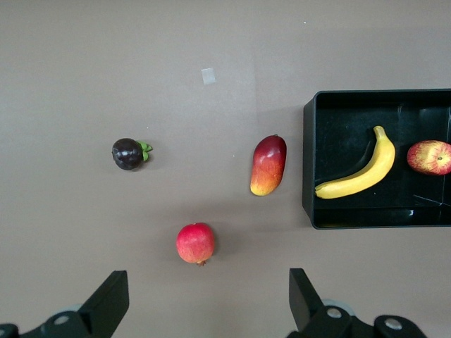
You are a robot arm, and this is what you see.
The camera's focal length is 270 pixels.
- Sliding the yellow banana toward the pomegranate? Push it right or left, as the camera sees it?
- Left
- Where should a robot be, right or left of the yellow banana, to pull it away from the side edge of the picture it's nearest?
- Left
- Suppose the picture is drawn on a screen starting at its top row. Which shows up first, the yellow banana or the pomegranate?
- The yellow banana
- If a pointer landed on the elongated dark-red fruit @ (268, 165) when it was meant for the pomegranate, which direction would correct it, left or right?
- Left
